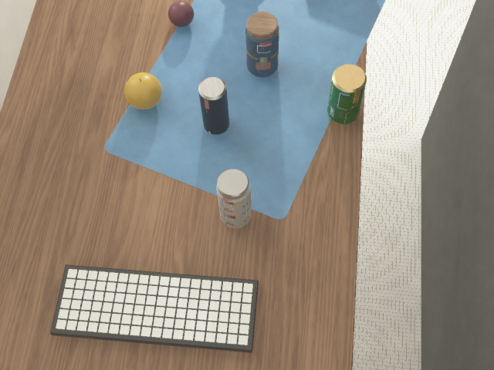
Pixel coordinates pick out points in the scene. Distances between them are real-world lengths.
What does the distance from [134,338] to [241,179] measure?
33.5 cm

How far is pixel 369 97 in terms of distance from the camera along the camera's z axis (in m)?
2.353

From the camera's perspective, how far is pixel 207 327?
47.95 inches

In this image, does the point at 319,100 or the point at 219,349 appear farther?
the point at 319,100

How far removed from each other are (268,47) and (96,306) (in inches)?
23.54

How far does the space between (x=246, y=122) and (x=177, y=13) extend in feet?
0.959

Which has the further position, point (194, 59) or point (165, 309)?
point (194, 59)

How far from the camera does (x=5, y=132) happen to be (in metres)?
1.430

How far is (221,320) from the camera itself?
4.014 feet

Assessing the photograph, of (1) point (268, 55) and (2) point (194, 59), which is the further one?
(2) point (194, 59)

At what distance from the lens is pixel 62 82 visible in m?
1.483

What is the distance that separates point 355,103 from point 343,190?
0.562ft

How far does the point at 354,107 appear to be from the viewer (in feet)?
4.475

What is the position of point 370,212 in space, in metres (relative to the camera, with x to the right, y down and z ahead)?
(0.385, 0.085, 2.161)

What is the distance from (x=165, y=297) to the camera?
1244 mm

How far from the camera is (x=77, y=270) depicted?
127.4 centimetres

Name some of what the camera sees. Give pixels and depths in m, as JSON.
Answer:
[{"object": "ball", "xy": [181, 13], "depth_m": 1.495}, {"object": "jar", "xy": [262, 44], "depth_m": 1.370}]

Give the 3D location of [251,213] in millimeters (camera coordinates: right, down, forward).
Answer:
(8, 53, 1309)
